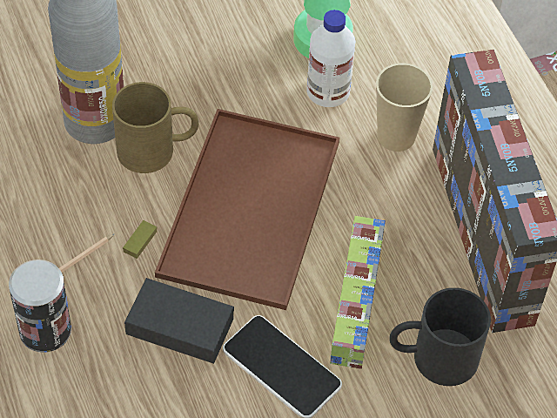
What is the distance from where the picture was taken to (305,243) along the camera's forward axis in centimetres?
198.6

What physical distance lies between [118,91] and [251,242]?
0.270 metres

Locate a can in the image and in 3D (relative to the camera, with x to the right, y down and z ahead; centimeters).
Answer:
(40,306), at (-28.6, 11.7, 179.8)

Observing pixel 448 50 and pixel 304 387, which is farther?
pixel 448 50

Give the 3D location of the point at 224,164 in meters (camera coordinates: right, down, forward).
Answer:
(-0.075, -0.062, 2.068)

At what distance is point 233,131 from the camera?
82.72 inches

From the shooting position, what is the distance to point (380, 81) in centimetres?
203.4

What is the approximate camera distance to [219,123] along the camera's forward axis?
2108 millimetres

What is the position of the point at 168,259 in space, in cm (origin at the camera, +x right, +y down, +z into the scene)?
(-14.5, 6.7, 197.5)

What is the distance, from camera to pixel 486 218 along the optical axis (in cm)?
187.7

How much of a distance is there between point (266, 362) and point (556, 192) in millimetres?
486

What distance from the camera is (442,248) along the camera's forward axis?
2002mm

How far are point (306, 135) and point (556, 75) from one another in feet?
4.409

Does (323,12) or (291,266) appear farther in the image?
(323,12)

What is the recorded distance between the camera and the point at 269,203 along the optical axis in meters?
2.032

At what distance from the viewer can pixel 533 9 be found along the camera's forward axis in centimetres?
317.2

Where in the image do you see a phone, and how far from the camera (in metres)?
(282,367), 1.883 metres

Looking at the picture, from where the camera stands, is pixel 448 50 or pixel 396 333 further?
pixel 448 50

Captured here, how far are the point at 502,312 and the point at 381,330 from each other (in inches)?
6.18
